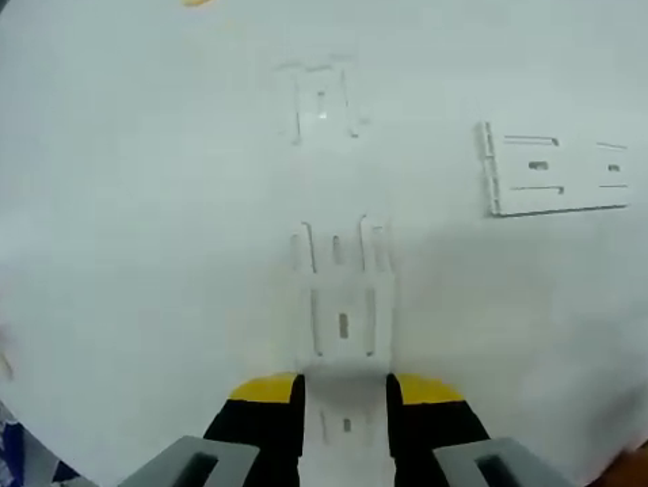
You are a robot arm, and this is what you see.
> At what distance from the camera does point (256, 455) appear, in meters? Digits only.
0.059
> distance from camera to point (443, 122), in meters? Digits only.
0.116
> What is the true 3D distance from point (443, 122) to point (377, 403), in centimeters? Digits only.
14.3
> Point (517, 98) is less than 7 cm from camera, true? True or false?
False.
